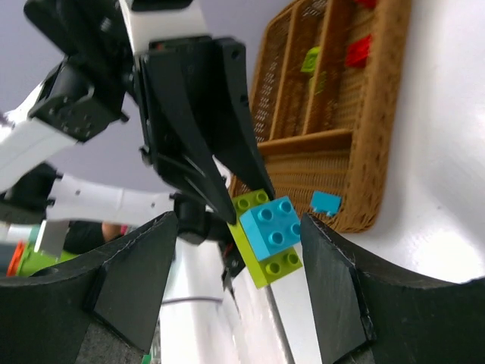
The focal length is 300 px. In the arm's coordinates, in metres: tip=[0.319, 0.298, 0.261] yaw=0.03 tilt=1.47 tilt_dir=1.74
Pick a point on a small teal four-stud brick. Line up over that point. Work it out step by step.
Small teal four-stud brick: at (270, 224)
Going straight down, the gripper lands at: (463, 276)
Error right in the picture ~ -0.021 m
Error up in the picture ~ 0.012 m
Picture right, in the arm's axes = (cos(yaw), sin(yaw)) = (cos(0.03), sin(0.03)) = (1.000, 0.030)
Picture up, in the arm's axes = (-sin(yaw), cos(yaw)) = (-0.030, 1.000)
Move = error right * picture right + error up * picture up = -0.021 * (1.000, 0.030) + 0.012 * (-0.030, 1.000) = (-0.021, 0.011) m
Target = tip + move = (0.319, 0.298) + (-0.021, 0.011) = (0.298, 0.309) m
Length of the move = sqrt((-0.021)**2 + 0.011**2) = 0.024 m
Lined up already (within 0.02 m)? 0.024 >= 0.02, so no
